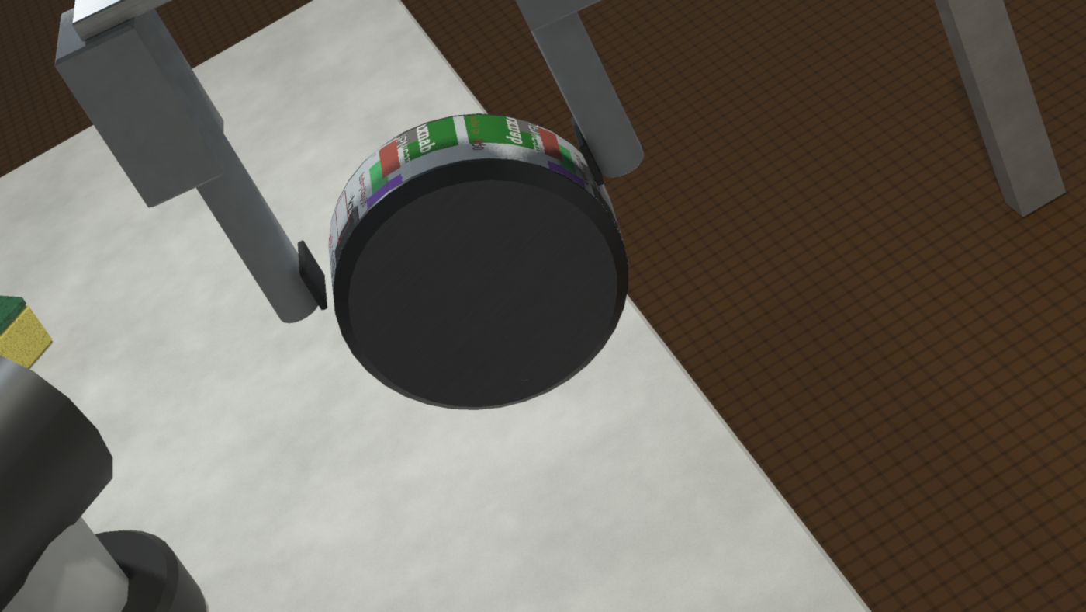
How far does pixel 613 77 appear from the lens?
10.393 feet

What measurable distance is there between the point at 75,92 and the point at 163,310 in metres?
0.703

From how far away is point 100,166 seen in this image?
1.420 meters

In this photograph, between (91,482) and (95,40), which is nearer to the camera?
(95,40)

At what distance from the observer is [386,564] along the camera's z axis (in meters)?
0.979

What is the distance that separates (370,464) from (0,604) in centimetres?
20.3

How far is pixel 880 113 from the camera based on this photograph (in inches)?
110.67

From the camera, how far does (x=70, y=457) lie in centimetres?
93.1

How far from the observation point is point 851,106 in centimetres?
285.2

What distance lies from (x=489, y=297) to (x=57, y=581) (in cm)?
42.2

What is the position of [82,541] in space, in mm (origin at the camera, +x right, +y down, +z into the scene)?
(-210, 107, 957)

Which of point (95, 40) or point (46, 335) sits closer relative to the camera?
point (95, 40)

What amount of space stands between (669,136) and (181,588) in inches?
81.21

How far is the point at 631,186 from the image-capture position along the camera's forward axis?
292.3cm

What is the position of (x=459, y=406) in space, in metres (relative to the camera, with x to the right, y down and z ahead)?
(-0.025, 0.030, 0.617)

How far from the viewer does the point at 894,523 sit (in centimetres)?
222.6

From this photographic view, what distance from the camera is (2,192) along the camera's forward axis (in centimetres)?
145.1

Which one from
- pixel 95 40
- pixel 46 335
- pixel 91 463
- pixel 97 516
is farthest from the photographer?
pixel 46 335

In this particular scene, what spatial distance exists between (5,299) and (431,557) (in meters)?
0.407

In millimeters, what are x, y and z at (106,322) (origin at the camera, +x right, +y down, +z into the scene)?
(-261, 10, 1256)

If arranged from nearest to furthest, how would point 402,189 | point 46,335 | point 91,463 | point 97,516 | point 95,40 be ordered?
point 95,40
point 402,189
point 91,463
point 97,516
point 46,335

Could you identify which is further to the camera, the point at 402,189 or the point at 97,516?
the point at 97,516

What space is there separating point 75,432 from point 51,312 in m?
0.375
